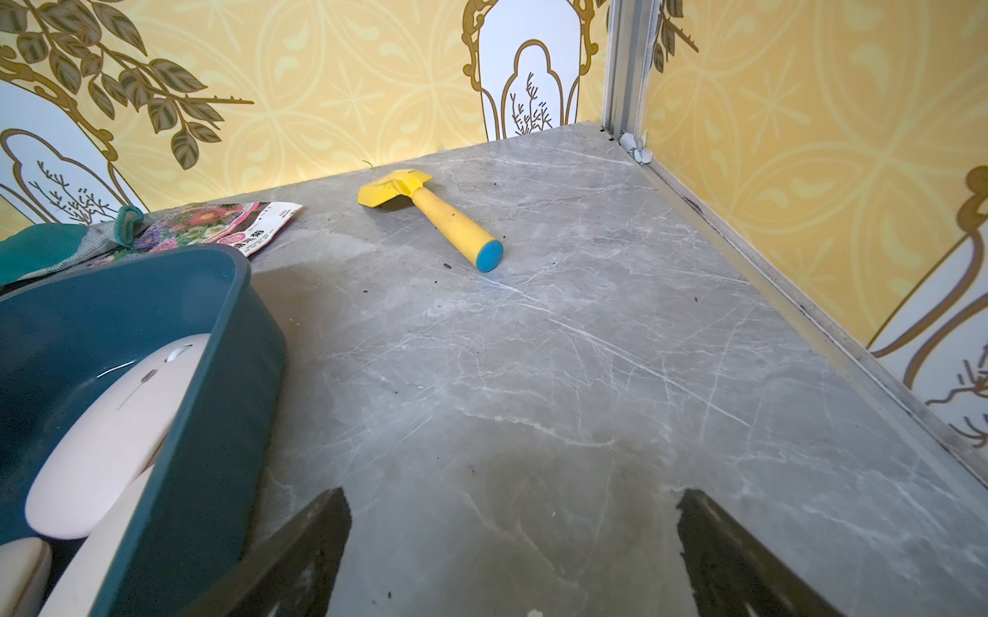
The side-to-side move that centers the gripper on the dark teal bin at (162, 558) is 11 cm to the left.
